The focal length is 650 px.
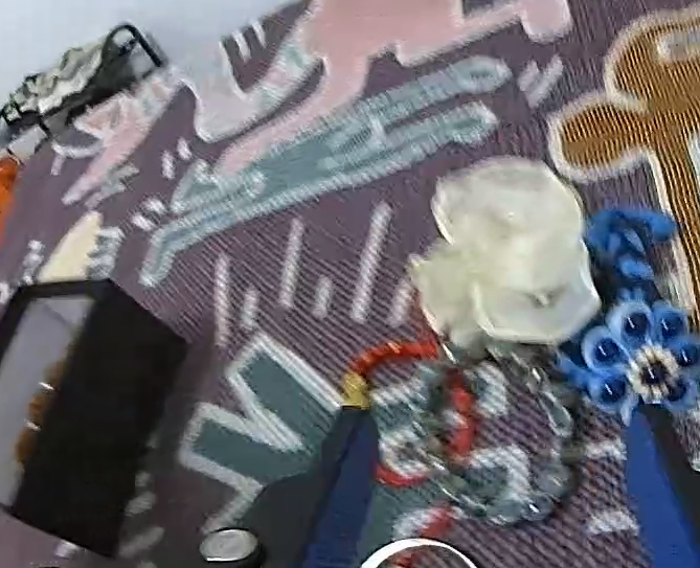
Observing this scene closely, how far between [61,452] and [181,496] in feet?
0.184

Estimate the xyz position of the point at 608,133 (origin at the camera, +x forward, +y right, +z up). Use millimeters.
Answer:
(258, 111, 66)

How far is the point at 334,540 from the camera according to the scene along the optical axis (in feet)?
0.297

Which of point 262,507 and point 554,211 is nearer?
point 262,507

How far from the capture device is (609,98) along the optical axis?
26.9 cm

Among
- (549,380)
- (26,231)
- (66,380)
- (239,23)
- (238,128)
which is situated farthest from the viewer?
(239,23)

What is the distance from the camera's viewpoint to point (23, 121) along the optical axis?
1.863m

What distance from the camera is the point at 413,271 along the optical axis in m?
0.252

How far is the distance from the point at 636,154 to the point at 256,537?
224 millimetres

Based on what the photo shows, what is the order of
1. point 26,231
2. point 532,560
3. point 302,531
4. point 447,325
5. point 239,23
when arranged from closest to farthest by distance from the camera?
point 302,531 → point 532,560 → point 447,325 → point 26,231 → point 239,23

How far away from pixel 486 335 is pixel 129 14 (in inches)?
76.44

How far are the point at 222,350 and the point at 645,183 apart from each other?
204mm

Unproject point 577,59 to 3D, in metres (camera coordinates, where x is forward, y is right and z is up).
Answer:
(0.296, 0.111, 0.114)

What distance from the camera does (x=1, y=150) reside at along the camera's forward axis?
1934 millimetres

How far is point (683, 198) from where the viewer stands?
0.220 meters

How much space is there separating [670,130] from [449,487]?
17.2 centimetres

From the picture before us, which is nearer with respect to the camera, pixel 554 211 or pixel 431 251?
pixel 554 211

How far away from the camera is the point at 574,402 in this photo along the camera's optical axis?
0.201 metres

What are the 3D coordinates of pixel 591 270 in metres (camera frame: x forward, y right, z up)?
(0.213, 0.084, 0.004)

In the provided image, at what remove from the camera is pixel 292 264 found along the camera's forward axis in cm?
31.3

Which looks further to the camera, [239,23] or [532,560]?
[239,23]

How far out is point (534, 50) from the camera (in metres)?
0.319

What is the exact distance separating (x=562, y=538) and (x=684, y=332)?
0.243ft
